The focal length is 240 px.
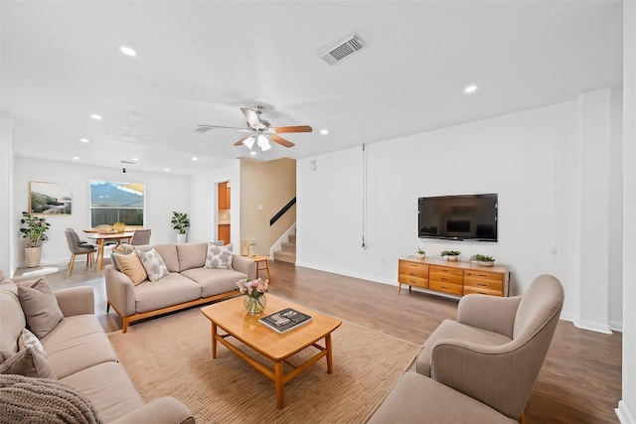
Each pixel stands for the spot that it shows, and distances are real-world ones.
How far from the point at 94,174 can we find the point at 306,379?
327 inches

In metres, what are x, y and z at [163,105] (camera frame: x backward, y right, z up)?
(-3.12, -1.98, 1.36)

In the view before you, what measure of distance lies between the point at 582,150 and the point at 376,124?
8.08 ft

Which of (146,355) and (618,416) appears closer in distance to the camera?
(618,416)

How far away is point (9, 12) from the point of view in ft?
5.51

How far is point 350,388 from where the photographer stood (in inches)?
72.6

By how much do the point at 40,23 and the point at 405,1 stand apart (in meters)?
2.63

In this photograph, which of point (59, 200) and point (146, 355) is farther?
point (59, 200)

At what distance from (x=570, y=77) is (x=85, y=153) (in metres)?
8.43

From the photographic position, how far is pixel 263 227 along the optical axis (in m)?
6.79

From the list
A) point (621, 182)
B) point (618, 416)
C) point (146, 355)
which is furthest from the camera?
point (621, 182)

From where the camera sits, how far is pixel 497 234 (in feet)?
11.3

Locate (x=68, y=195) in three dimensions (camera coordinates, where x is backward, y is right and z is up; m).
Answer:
(-6.43, -6.60, 0.45)

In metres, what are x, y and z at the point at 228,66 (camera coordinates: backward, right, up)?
(-2.28, -0.84, 1.37)

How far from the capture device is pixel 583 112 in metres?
2.82

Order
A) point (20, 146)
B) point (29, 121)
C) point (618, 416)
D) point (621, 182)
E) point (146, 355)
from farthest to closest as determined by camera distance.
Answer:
point (20, 146) → point (29, 121) → point (621, 182) → point (146, 355) → point (618, 416)

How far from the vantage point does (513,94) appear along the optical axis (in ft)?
9.33

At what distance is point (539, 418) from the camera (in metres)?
1.60

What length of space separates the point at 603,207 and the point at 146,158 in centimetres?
826

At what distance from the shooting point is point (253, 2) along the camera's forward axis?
1622 mm

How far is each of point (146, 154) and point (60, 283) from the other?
2987 mm

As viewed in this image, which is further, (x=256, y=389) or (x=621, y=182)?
(x=621, y=182)

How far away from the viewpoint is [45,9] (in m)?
1.67
